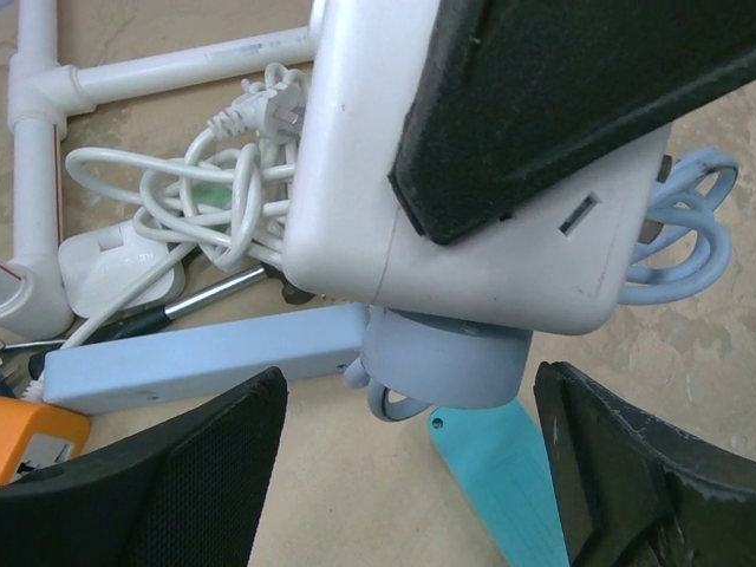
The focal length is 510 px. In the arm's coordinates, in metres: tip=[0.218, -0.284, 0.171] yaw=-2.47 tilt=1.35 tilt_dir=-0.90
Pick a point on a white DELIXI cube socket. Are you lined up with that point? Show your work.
White DELIXI cube socket: pixel (532, 274)
Spot straight below the gripper: (420, 371)
Offset right in the picture ~ 0.022 m
Offset up in the picture ~ -0.010 m (measured parallel to the ground, though from here the point appears above the landing spot)
Picture right, in the arm's axes = (cos(yaw), sin(yaw)) = (cos(-2.47), sin(-2.47)) = (-0.783, -0.622)
Picture up, in the arm's axes = (-sin(yaw), cos(yaw)) = (0.622, -0.783)
Move = offset right * picture right + offset up * picture up = 0.022 * (-0.783, -0.622) + (-0.010) * (0.622, -0.783) = (-0.023, -0.006) m
Target = tip + move = (0.218, -0.284) + (-0.023, -0.006) = (0.195, -0.290) m
Length of the move = sqrt((-0.023)**2 + (-0.006)**2) = 0.024 m
Lined up (within 0.02 m)? 0.024 >= 0.02, so no
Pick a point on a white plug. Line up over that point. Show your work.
White plug: pixel (106, 256)
Spot straight below the gripper: (420, 371)
Offset right in the picture ~ -0.203 m
Offset up in the picture ~ 0.116 m
Picture right, in the arm's axes = (cos(yaw), sin(yaw)) = (cos(-2.47), sin(-2.47)) = (-0.783, -0.622)
Picture up, in the arm's axes = (-sin(yaw), cos(yaw)) = (0.622, -0.783)
Move = offset right * picture right + offset up * picture up = -0.203 * (-0.783, -0.622) + 0.116 * (0.622, -0.783) = (0.231, 0.035) m
Target = tip + move = (0.218, -0.284) + (0.231, 0.035) = (0.449, -0.249) m
Length of the move = sqrt(0.231**2 + 0.035**2) = 0.234 m
Lined up before the move (within 0.02 m)? 0.234 >= 0.02, so no
